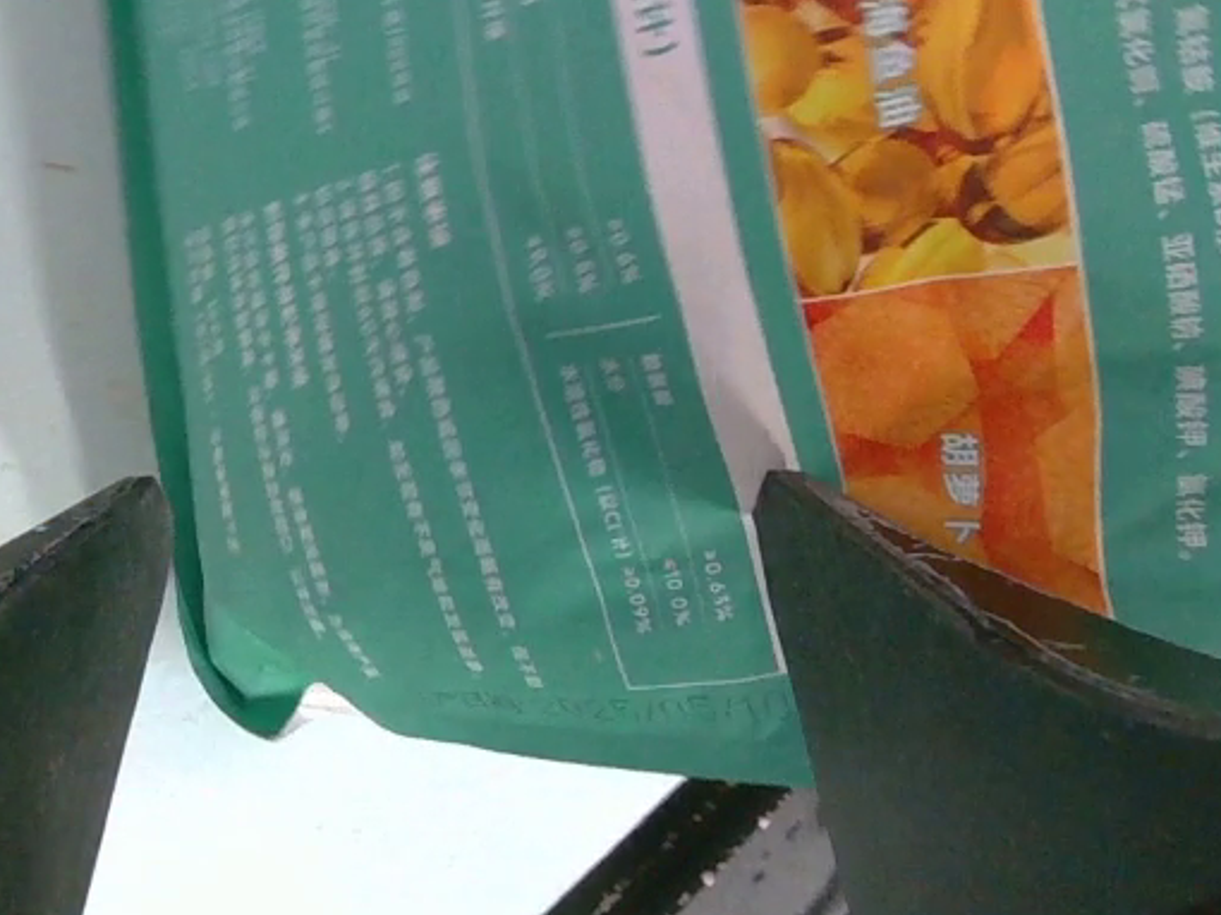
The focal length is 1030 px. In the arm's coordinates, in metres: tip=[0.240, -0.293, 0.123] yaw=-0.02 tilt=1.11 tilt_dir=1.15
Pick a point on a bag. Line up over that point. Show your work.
Bag: pixel (1021, 259)
Where the gripper would land: (435, 498)
Offset right in the picture ≈ 0.041 m
Offset up in the picture ≈ 0.030 m
Picture right, in the arm's axes = (cos(yaw), sin(yaw)) = (cos(-0.02), sin(-0.02)) = (1.000, -0.020)
Picture up, in the arm's axes = (-sin(yaw), cos(yaw)) = (0.020, 1.000)
Move = offset right × picture right + offset up × picture up = 0.041 × (1.000, -0.020) + 0.030 × (0.020, 1.000) = (0.042, 0.029) m
Goal = tip + move = (0.240, -0.293) + (0.042, 0.029) = (0.282, -0.264) m
Distance to move = √(0.042² + 0.029²) = 0.051 m
Lined up to begin with (within 0.02 m)? 0.051 ≥ 0.02, so no
